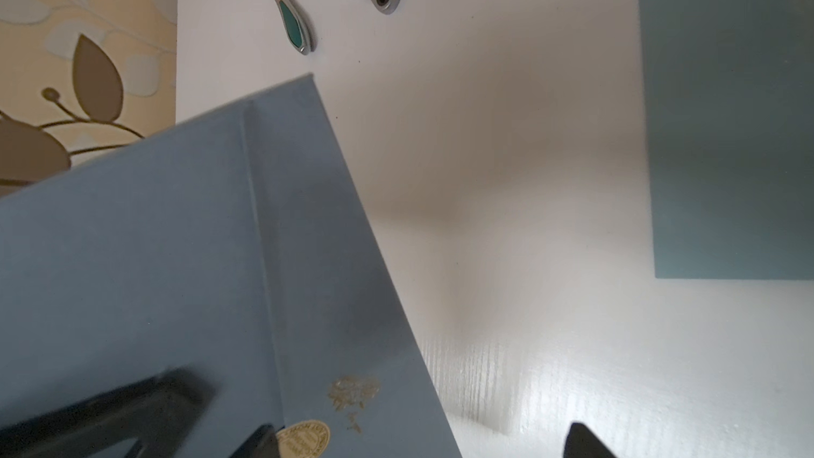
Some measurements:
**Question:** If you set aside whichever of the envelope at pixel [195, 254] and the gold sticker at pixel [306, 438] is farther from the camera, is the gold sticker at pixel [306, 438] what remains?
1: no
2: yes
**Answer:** 1

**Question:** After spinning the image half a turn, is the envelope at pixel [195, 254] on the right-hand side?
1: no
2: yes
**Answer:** 2

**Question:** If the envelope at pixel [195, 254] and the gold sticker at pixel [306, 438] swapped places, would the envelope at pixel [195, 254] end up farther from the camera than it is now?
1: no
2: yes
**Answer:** 2

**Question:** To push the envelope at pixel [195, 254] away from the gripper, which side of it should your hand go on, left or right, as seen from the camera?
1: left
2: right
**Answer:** 2

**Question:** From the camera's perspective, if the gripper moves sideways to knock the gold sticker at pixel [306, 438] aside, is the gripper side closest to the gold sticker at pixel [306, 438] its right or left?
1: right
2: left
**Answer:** 2

